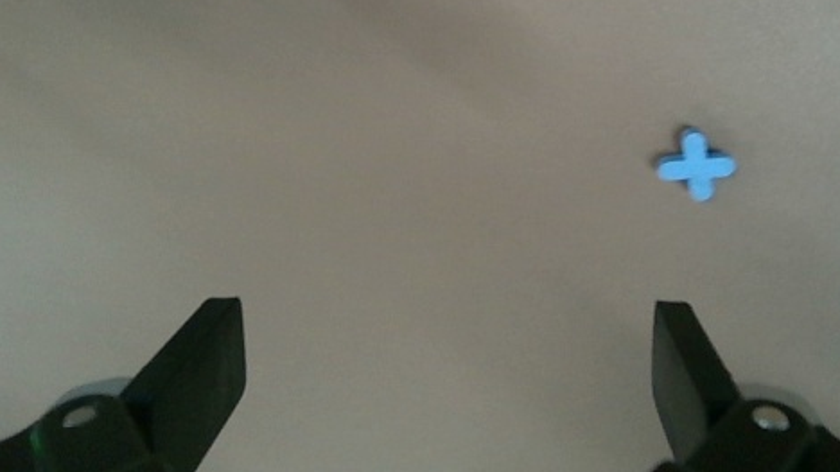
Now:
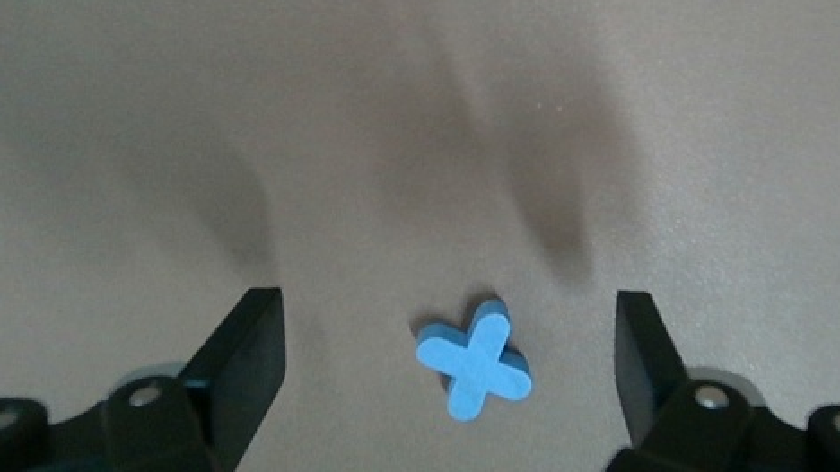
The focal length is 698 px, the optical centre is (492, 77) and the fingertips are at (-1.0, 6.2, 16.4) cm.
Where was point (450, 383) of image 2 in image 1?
[687, 183]
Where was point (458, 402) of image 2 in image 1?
[697, 191]
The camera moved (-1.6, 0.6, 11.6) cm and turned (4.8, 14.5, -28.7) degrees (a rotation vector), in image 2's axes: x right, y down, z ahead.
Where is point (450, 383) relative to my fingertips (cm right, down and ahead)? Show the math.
Same point in image 1: (687, 183)
Lens distortion: small
With the camera's turn undone = (687, 183) rotated by (-4.8, -14.5, 28.7) degrees = (427, 276)
Disparity in y = 276 - 383 = -107 px
Pixels from centre = 276 - 77 = 199 px
Depth = (focal length * move down - pixels from centre * move ahead) / disparity = (698 * 0.6 - 199 * 11.6) / (-107) = (418.8 - 2308.4) / (-107) = -1889.6 / (-107) = 17.7 cm
Right of the camera = (x - centre x) * depth / focal length = (450 - 492) * 17.7 / 698 = -1.1 cm
Down from the camera = (y - centre y) * depth / focal length = (383 - 77) * 17.7 / 698 = 7.8 cm
Offset = (right, down, depth) - fingertips = (-1.1, 7.8, 17.7) - (-1.0, 6.2, 16.4) = (-0.1, 1.6, 1.3) cm
Would the fingertips close on that exact spot? maybe
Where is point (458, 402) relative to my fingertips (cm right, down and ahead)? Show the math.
Same point in image 1: (697, 191)
Lens distortion: small
With the camera's turn undone = (697, 191) rotated by (-4.8, -14.5, 28.7) degrees = (431, 287)
Disparity in y = 287 - 402 = -115 px
Pixels from centre = 287 - 77 = 210 px
Depth = (focal length * move down - pixels from centre * move ahead) / disparity = (698 * 0.6 - 210 * 11.6) / (-115) = (418.8 - 2436) / (-115) = -2017.2 / (-115) = 17.5 cm
Right of the camera = (x - centre x) * depth / focal length = (458 - 492) * 17.5 / 698 = -0.9 cm
Down from the camera = (y - centre y) * depth / focal length = (402 - 77) * 17.5 / 698 = 8.1 cm
Offset = (right, down, depth) - fingertips = (-0.9, 8.1, 17.5) - (-1.0, 6.2, 16.4) = (0.1, 1.9, 1.1) cm
Would the fingertips close on that exact spot? no
